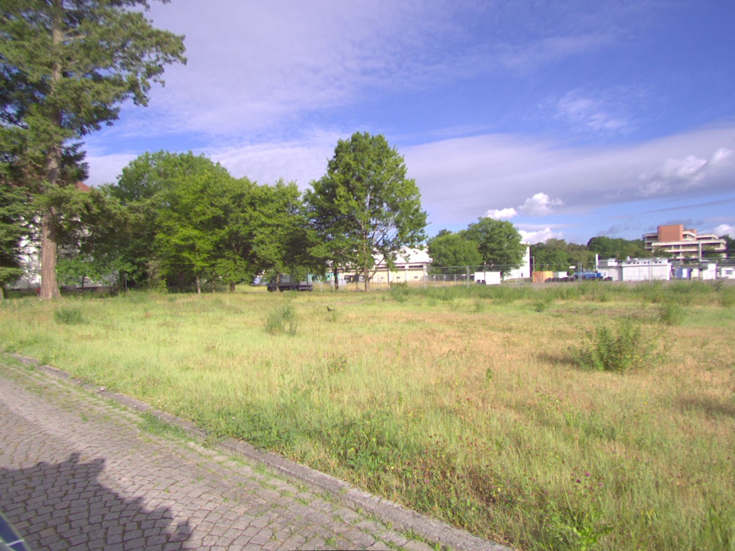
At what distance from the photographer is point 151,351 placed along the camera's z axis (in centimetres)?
882

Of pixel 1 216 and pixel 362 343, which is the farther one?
pixel 1 216

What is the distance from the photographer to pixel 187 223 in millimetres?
40509

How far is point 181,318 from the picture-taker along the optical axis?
1636 cm

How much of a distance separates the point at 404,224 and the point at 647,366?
23.3 meters

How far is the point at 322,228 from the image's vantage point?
33.9 metres

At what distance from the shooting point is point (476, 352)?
878cm

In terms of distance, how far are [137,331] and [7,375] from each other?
5538mm

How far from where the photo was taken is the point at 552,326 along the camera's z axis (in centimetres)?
1266

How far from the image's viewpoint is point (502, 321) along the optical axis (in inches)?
556

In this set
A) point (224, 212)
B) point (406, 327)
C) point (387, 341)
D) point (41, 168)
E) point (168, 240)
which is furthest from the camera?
point (224, 212)

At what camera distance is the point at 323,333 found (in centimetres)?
1274

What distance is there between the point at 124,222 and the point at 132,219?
142 inches

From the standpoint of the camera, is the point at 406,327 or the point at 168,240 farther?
the point at 168,240

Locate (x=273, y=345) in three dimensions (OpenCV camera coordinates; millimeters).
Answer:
(-2031, 1467, 9736)

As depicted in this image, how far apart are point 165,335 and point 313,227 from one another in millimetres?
24379

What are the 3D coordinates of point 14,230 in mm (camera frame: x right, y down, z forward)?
(-20741, -2588, 25729)

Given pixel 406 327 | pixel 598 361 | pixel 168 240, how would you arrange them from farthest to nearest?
pixel 168 240, pixel 406 327, pixel 598 361

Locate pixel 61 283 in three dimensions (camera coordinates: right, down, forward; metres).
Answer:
(-18.63, 0.47, 26.85)

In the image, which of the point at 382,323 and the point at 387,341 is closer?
the point at 387,341

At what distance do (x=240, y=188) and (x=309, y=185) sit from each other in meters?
9.73

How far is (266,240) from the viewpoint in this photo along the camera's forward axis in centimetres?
3912

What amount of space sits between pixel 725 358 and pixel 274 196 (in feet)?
121
